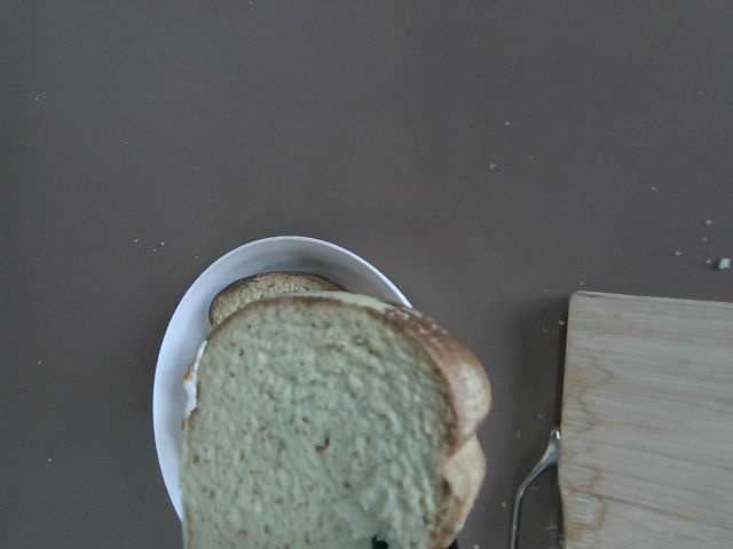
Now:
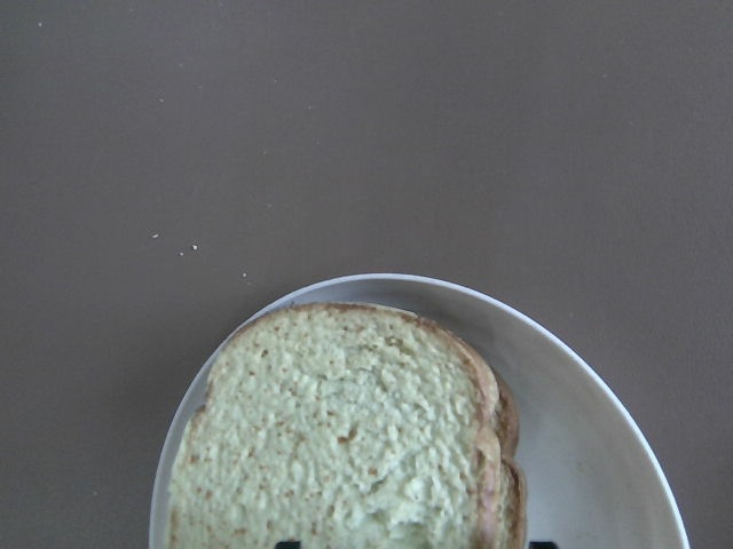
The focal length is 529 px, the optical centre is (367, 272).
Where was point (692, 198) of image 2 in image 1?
[456, 154]
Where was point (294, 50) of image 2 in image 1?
[207, 89]
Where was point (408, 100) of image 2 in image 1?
[283, 113]
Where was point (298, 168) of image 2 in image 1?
[220, 174]
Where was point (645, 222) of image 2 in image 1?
[431, 175]
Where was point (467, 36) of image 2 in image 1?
[314, 61]
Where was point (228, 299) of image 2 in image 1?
[188, 274]
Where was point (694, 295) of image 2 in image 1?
[462, 219]
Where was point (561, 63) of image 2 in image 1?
[372, 73]
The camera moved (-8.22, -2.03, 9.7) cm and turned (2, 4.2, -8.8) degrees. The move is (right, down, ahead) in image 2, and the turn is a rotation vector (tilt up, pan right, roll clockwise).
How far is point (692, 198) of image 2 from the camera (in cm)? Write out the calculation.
Same point in image 1: (456, 154)
Lens distortion: small
With the camera's turn undone = (456, 154) rotated by (-2, -4.2, 8.8) degrees = (431, 186)
Parallax in x = 431 − 692 = -261 px
Pixels from centre = 431 − 367 = 64 px
Depth = (focal length × move right − pixels from centre × move ahead) ÷ parallax = (529 × (-8.22) − 64 × 9.7) ÷ (-261) = (-4348.38 − 620.8) ÷ (-261) = -4969.18 ÷ (-261) = 19.0 cm
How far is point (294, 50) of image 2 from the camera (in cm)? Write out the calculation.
Same point in image 1: (207, 89)
Lens distortion: small
With the camera's turn undone = (207, 89) rotated by (-2, -4.2, 8.8) degrees = (195, 80)
Parallax in x = 195 − 294 = -99 px
Pixels from centre = 195 − 367 = -172 px
Depth = (focal length × move right − pixels from centre × move ahead) ÷ parallax = (529 × (-8.22) − (-172) × 9.7) ÷ (-99) = (-4348.38 − (-1668.4)) ÷ (-99) = -2679.98 ÷ (-99) = 27.1 cm
